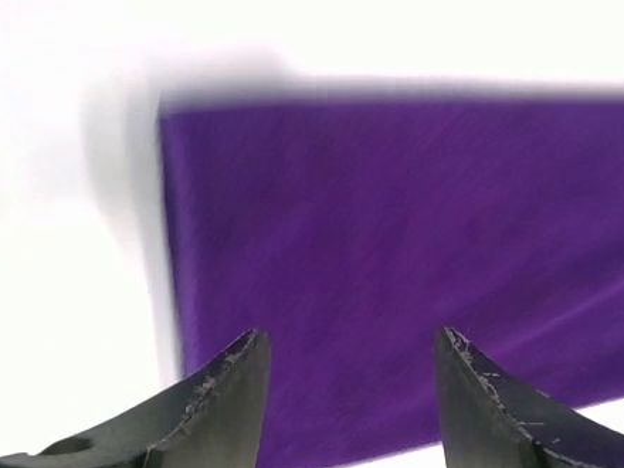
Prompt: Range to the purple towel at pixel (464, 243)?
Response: I'd say 22.2 centimeters.

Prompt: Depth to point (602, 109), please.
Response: I'd say 23.7 centimeters.

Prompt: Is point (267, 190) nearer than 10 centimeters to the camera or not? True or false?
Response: False

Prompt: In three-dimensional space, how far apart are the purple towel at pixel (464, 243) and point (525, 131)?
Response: That's roughly 5.2 centimeters.

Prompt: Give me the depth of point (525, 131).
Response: Roughly 22.4 centimeters from the viewpoint.

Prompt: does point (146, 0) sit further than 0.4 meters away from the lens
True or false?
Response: False

